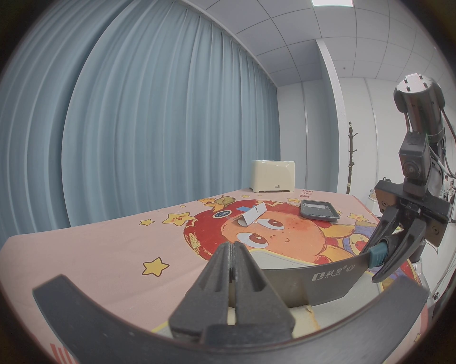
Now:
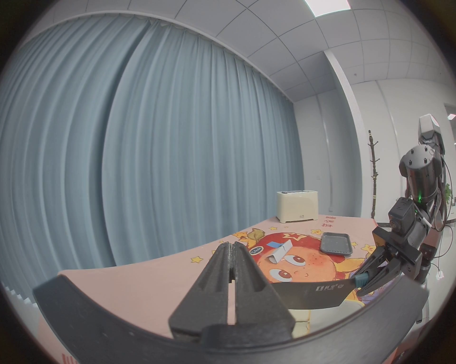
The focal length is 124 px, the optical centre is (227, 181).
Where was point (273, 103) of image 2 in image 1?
[257, 83]
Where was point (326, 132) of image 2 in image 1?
[306, 119]
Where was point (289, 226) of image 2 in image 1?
[263, 195]
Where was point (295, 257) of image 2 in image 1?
[270, 221]
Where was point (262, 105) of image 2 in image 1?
[244, 82]
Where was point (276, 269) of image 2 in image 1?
[246, 232]
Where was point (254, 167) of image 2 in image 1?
[230, 142]
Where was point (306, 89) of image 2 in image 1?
[292, 75]
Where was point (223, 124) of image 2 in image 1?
[200, 93]
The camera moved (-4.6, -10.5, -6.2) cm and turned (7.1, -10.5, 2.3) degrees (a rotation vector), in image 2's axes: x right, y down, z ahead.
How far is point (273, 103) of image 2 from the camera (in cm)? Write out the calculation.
Same point in image 1: (257, 83)
Lens distortion: too large to triangulate
Estimated depth ~ 188.9 cm
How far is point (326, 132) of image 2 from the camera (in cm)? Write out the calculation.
Same point in image 1: (306, 119)
Lens distortion: too large to triangulate
Estimated depth ~ 206.0 cm
